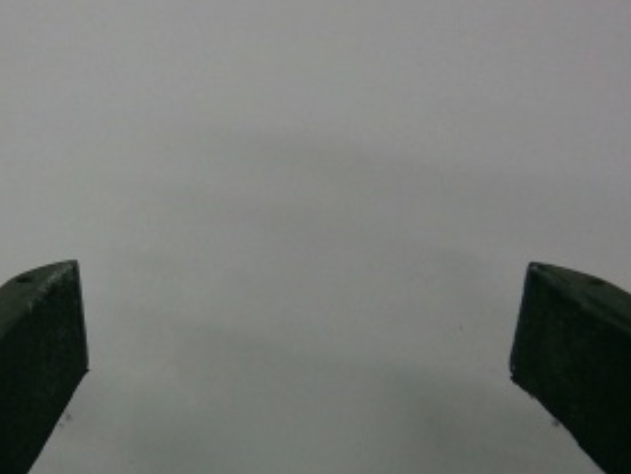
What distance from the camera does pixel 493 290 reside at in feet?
0.455

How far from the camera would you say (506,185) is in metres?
0.160

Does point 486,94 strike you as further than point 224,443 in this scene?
Yes

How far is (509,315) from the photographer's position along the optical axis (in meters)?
0.135

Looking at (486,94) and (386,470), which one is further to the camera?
(486,94)

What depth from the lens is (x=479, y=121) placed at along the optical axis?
0.175 metres

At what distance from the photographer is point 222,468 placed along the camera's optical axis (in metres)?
0.106

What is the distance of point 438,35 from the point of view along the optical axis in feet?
0.654

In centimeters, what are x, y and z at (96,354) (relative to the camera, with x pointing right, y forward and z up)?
(-5.4, 11.6, -2.9)

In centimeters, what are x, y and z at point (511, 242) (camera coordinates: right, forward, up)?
(5.5, 14.8, -0.2)

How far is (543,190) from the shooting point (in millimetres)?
160

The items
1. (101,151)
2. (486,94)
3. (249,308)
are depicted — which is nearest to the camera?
(249,308)

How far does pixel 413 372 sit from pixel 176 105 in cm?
11.4

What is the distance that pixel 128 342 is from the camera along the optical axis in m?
0.119

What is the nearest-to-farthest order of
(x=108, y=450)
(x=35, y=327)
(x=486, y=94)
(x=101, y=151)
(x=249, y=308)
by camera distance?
(x=35, y=327), (x=108, y=450), (x=249, y=308), (x=101, y=151), (x=486, y=94)

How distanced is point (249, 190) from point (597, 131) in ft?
0.389

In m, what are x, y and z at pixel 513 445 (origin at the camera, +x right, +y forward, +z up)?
(0.044, 0.117, -0.047)

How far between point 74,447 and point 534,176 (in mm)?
150

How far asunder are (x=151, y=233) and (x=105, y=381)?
0.043 metres

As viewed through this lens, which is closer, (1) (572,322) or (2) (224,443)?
(1) (572,322)

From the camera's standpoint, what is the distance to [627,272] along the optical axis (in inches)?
5.79

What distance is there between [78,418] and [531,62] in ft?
0.628

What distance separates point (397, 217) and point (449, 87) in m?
0.063
